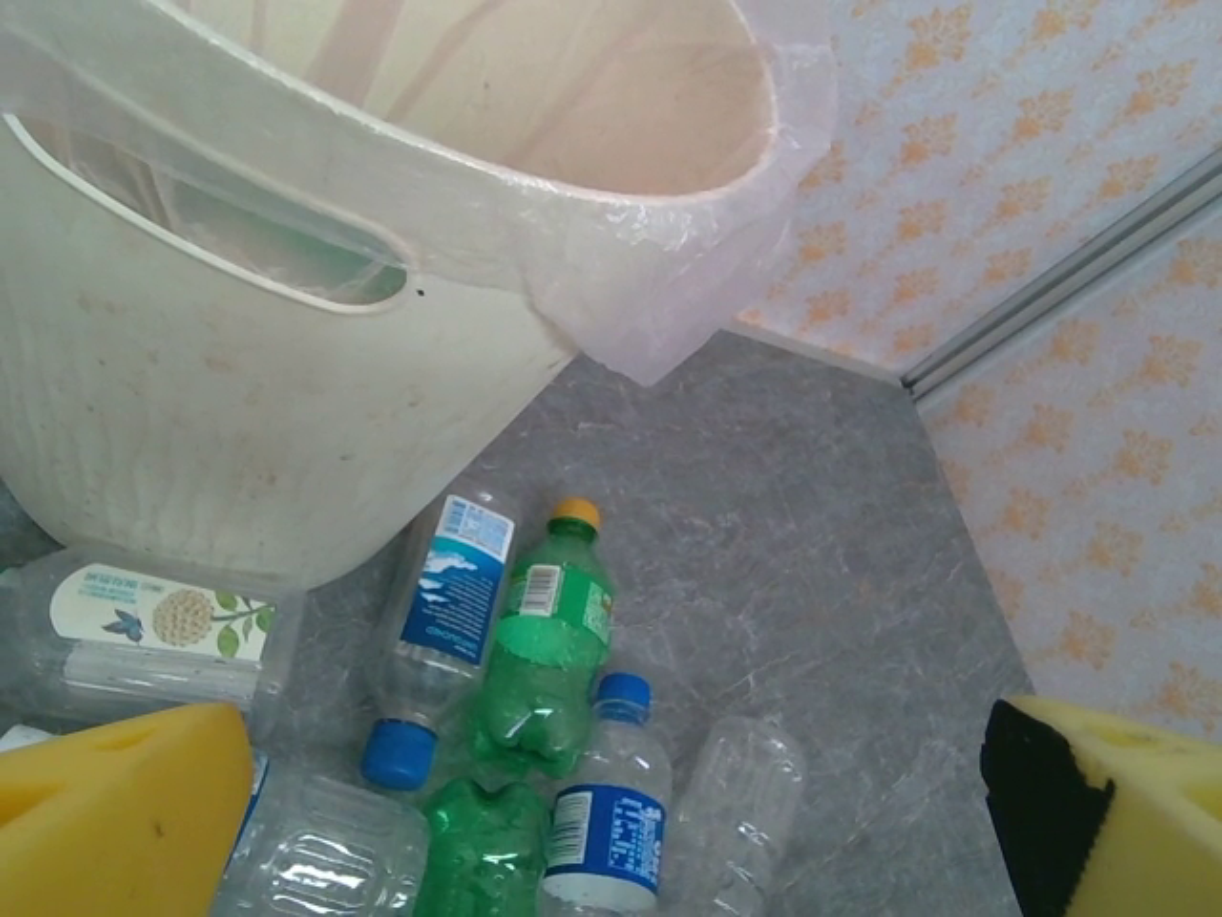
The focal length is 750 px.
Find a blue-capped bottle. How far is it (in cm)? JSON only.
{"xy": [608, 820], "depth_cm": 35.8}
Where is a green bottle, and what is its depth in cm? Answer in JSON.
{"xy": [489, 835], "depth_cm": 32.7}
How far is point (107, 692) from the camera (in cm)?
28.3
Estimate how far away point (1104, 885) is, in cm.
6.8
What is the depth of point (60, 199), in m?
0.169
